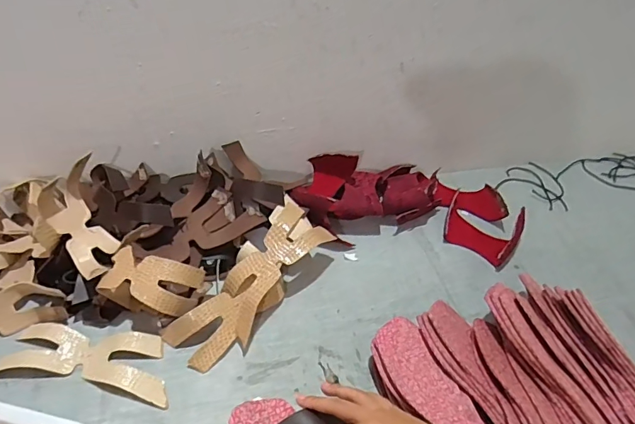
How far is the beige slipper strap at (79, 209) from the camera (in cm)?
62.7
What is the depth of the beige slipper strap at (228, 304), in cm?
62.4
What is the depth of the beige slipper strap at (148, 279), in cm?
59.6
